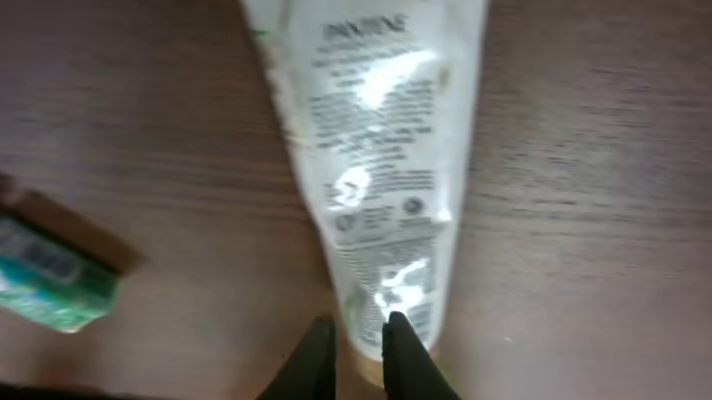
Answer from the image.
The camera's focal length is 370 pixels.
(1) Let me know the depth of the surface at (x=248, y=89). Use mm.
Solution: approx. 144 millimeters
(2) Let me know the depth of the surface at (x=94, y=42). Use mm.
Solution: approx. 138 millimeters
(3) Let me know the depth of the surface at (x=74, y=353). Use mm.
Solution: approx. 335 millimeters
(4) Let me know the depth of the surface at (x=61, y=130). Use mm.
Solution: approx. 168 millimeters
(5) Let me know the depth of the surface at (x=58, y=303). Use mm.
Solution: approx. 205 millimeters
